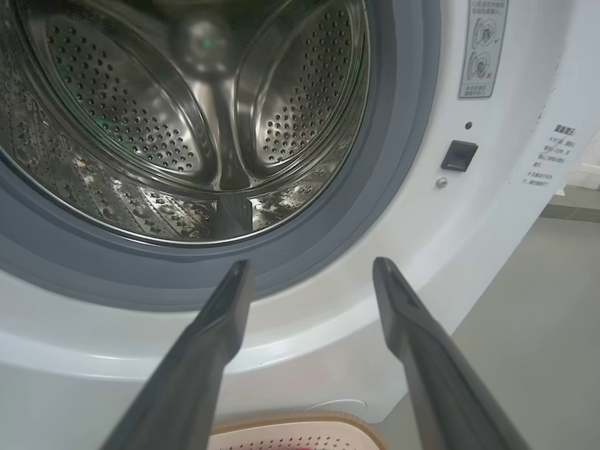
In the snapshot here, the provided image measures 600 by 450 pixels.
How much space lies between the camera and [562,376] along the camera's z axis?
28.10 inches

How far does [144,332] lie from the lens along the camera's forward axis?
278mm

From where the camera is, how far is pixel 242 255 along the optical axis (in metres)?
0.293

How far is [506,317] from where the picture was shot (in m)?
0.846

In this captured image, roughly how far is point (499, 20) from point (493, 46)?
0.014 metres

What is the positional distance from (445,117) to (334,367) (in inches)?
9.98

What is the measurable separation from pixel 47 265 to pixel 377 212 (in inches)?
10.26

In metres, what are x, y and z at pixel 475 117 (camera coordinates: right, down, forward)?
(0.118, -0.072, 0.201)

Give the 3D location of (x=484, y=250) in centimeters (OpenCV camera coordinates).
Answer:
(15.0, 2.1, 24.0)

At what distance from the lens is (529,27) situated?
0.542 ft

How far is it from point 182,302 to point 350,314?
0.153 meters

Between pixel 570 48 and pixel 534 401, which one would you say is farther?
pixel 534 401

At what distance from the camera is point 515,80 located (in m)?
0.184

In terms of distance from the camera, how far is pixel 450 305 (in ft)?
0.907

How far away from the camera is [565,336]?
0.846 m

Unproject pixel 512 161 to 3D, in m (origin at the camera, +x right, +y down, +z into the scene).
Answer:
(0.146, -0.044, 0.203)

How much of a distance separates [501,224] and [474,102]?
3.70 inches

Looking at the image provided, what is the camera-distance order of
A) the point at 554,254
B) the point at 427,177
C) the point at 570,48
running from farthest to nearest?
1. the point at 554,254
2. the point at 427,177
3. the point at 570,48

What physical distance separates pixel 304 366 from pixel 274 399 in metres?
0.076

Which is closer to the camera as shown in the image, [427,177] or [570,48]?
[570,48]

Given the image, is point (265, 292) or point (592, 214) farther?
point (592, 214)

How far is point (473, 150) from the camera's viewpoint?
213 millimetres

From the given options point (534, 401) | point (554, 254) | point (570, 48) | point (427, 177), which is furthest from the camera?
point (554, 254)
